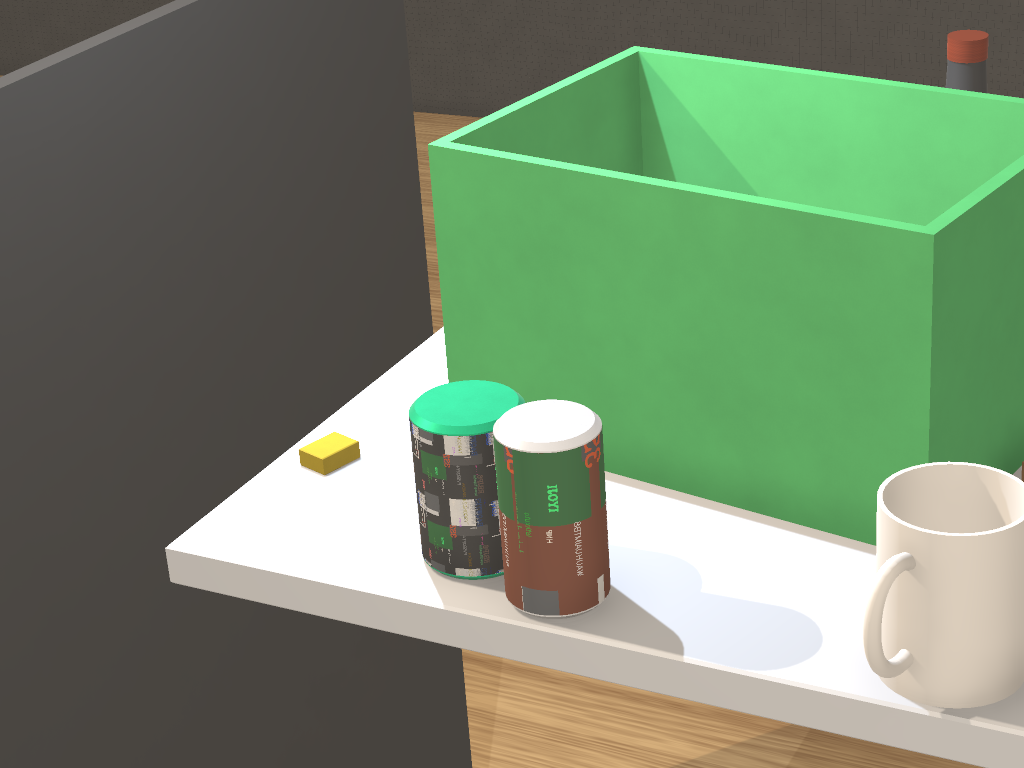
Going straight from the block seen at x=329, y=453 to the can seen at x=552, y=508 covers 28 centimetres.
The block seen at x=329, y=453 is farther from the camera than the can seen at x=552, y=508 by 23 centimetres.
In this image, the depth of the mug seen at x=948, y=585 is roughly 111 centimetres.
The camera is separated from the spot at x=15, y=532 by 163 centimetres.
